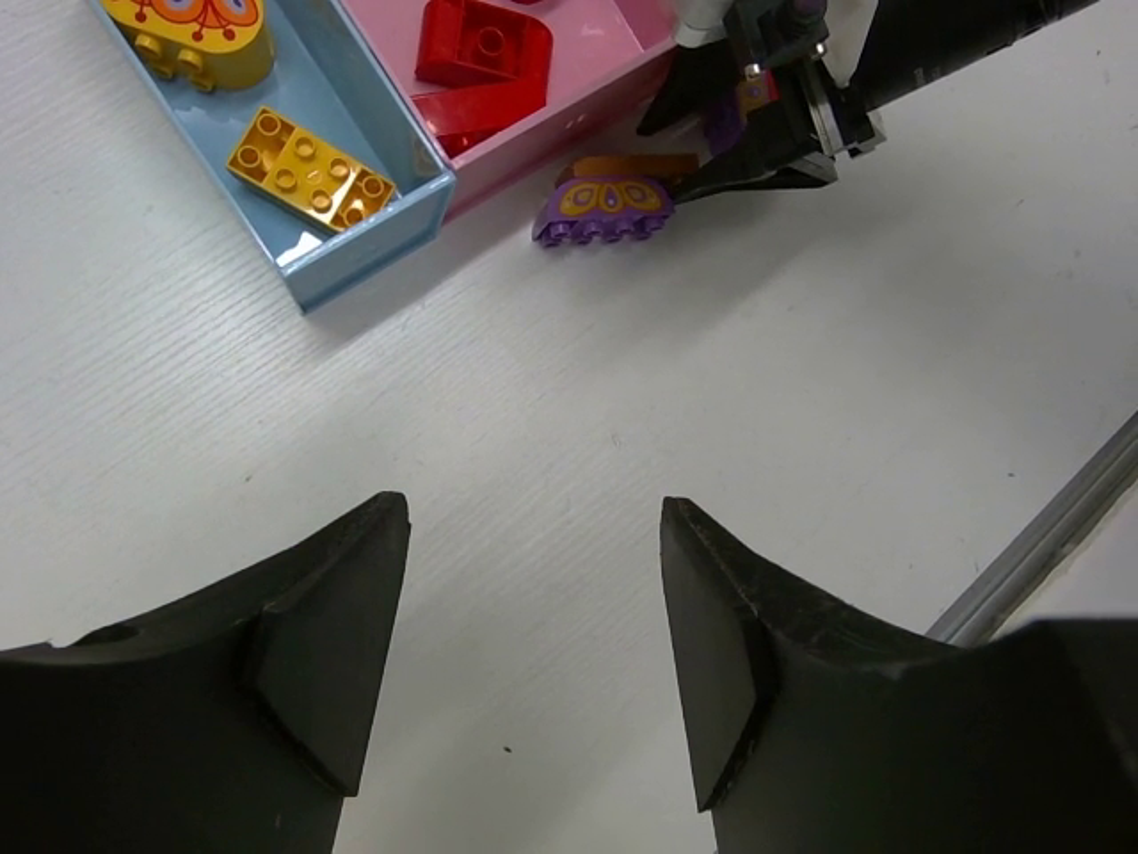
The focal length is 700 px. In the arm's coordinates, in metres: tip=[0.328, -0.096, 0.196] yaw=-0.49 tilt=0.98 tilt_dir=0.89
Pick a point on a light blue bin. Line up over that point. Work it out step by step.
Light blue bin: at (370, 246)
Where the gripper would land: (443, 494)
Error right in the picture ≈ -0.035 m
Error up in the picture ≈ 0.098 m
Picture right, in the arm's axes = (cos(yaw), sin(yaw)) = (cos(-0.49), sin(-0.49)) = (0.882, -0.471)
Picture up, in the arm's axes = (-sin(yaw), cos(yaw)) = (0.471, 0.882)
Move = error right * picture right + error up * picture up = -0.035 * (0.882, -0.471) + 0.098 * (0.471, 0.882) = (0.015, 0.103) m
New position = tip + move = (0.328, -0.096) + (0.015, 0.103) = (0.343, 0.007) m
Distance to move = sqrt(0.015^2 + 0.103^2) = 0.104 m
Lined up already (within 0.02 m)? 0.104 >= 0.02, so no
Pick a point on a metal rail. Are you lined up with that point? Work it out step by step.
Metal rail: at (1048, 534)
Where the gripper would land: (443, 494)
Error right in the picture ≈ 0.364 m
Error up in the picture ≈ -0.027 m
Picture right, in the arm's axes = (cos(yaw), sin(yaw)) = (cos(-0.49), sin(-0.49)) = (0.882, -0.471)
Picture up, in the arm's axes = (-sin(yaw), cos(yaw)) = (0.471, 0.882)
Move = error right * picture right + error up * picture up = 0.364 * (0.882, -0.471) + (-0.027) * (0.471, 0.882) = (0.308, -0.195) m
New position = tip + move = (0.328, -0.096) + (0.308, -0.195) = (0.636, -0.291) m
Distance to move = sqrt(0.308^2 + (-0.195)^2) = 0.365 m
Lined up (within 0.02 m)? 0.365 >= 0.02, so no
